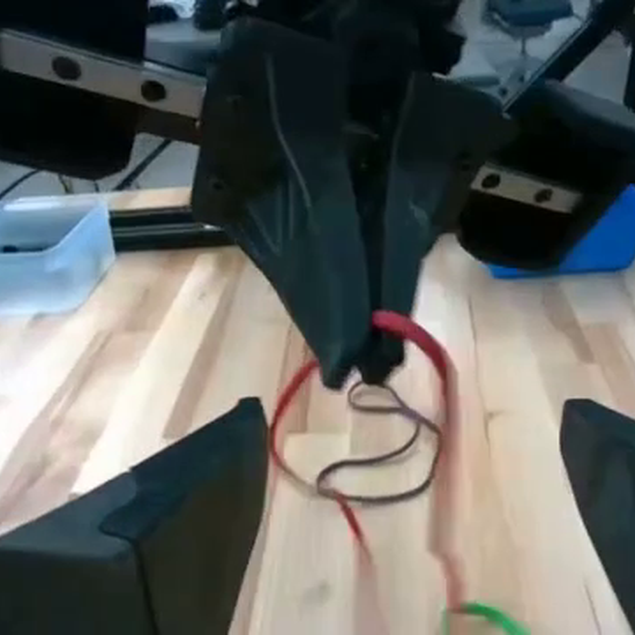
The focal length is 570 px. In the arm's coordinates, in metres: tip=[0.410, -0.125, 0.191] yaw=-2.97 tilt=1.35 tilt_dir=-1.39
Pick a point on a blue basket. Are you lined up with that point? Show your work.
Blue basket: pixel (605, 249)
Where the gripper would land if lowered vertically: below the picture
Offset right in the picture ≈ 0.192 m
Offset up in the picture ≈ 0.373 m
Picture right, in the arm's axes = (cos(yaw), sin(yaw)) = (cos(-2.97), sin(-2.97)) = (-0.985, -0.171)
Picture up, in the arm's axes = (-sin(yaw), cos(yaw)) = (0.171, -0.985)
Move = offset right × picture right + offset up × picture up = 0.192 × (-0.985, -0.171) + 0.373 × (0.171, -0.985) = (-0.125, -0.400) m
New position = tip + move = (0.410, -0.125) + (-0.125, -0.400) = (0.285, -0.525) m
Distance to move = √((-0.125)² + (-0.400)²) = 0.419 m
Lined up (within 0.02 m)? 0.419 ≥ 0.02, so no
